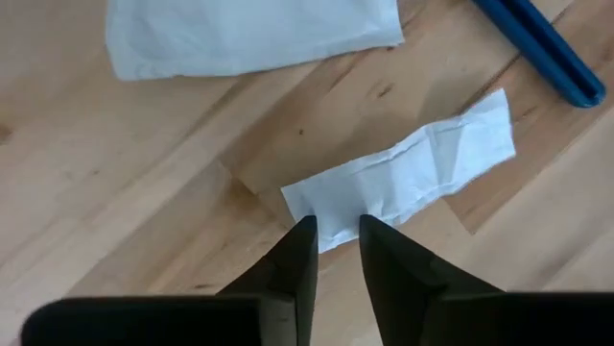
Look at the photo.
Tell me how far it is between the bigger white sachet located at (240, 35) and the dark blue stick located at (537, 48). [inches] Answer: Roughly 3.9 in
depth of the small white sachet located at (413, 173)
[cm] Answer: Roughly 10.8 cm
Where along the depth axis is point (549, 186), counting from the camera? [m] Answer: Roughly 0.124 m
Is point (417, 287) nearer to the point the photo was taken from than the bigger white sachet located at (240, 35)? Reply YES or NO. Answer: YES
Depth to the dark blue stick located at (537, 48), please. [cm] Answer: Roughly 10.6 cm
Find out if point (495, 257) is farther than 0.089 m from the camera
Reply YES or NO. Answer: YES
